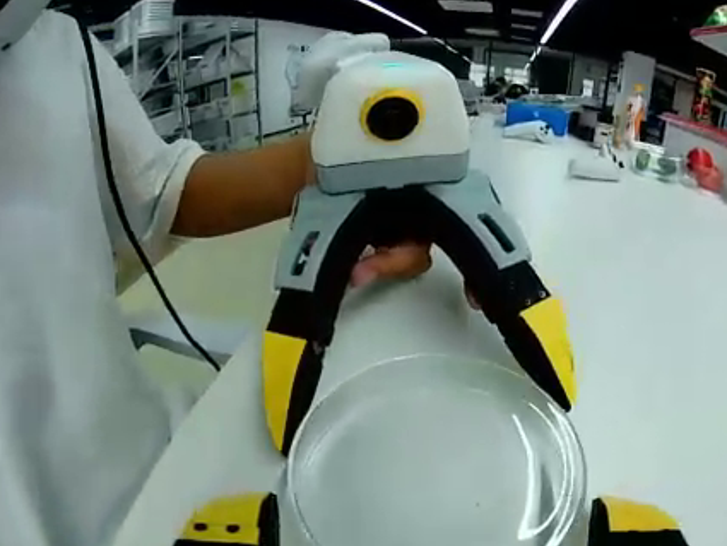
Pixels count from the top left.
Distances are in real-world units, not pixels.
The spot at column 613, row 252 lies at a distance from the spot at column 276, row 428 of about 30.2 centimeters.
From where the picture was taken, the spot at column 276, row 428 is about 13.2 centimeters away.
The depth of the spot at column 688, row 139 is 69.5 centimeters.
From where the picture was taken, the spot at column 250, row 129 is about 449.0 centimeters away.
Looking at the spot at column 676, row 370 and the spot at column 705, row 228, the camera sits closer to the spot at column 676, row 370.
As the crow flies, the spot at column 141, row 312 to the spot at column 688, row 139 is 137.0 centimeters.
Taking depth into account, the spot at column 250, row 129 and the spot at column 676, row 370 are 510.9 centimeters apart.
